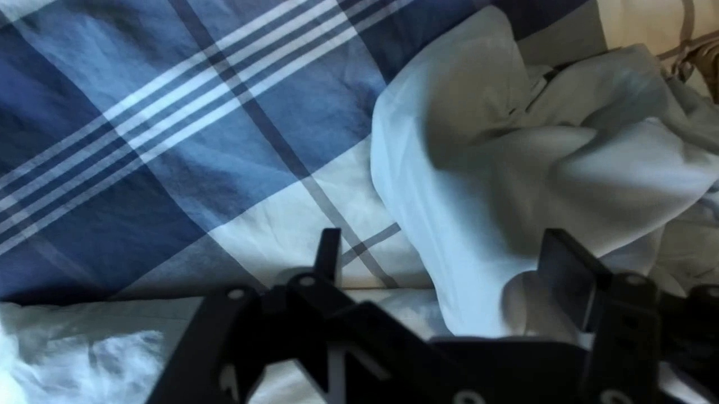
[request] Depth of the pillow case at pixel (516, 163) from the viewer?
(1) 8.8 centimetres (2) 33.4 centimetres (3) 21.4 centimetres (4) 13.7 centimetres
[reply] 3
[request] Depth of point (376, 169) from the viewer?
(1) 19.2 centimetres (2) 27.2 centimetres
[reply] 2
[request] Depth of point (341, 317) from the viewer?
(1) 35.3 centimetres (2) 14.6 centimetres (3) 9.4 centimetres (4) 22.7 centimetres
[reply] 3
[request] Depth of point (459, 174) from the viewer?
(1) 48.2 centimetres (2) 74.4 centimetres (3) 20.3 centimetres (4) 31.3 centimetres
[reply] 3
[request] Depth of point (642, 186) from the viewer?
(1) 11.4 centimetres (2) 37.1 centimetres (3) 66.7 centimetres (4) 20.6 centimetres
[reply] 4
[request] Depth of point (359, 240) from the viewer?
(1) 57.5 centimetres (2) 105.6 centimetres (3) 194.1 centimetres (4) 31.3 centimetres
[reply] 4
